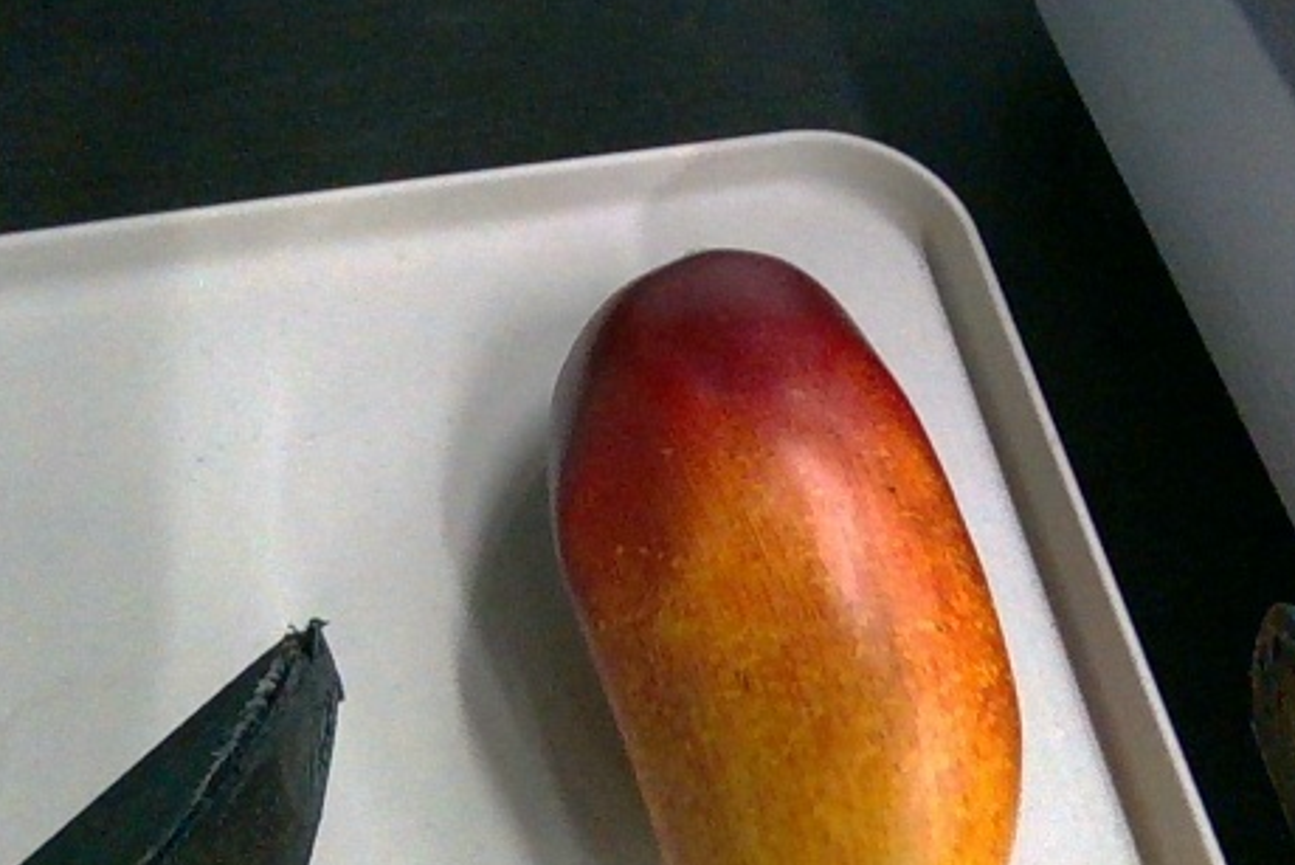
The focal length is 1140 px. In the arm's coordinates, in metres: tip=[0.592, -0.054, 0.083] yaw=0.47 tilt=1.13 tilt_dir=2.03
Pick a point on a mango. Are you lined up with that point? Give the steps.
Mango: pixel (769, 567)
Going straight down, the gripper lands at: (760, 796)
Offset right in the image ≈ 0.002 m
Offset up in the image ≈ 0.026 m
Image right, in the arm's axes = (cos(yaw), sin(yaw)) = (cos(0.47), sin(0.47)) = (0.892, 0.453)
Image up, in the arm's axes = (-sin(yaw), cos(yaw)) = (-0.453, 0.892)
Move = offset right × image right + offset up × image up = 0.002 × (0.892, 0.453) + 0.026 × (-0.453, 0.892) = (-0.010, 0.024) m
New position = tip + move = (0.592, -0.054) + (-0.010, 0.024) = (0.582, -0.030) m
Distance to move = √((-0.010)² + 0.024²) = 0.026 m
Lined up (within 0.02 m)? 0.026 ≥ 0.02, so no
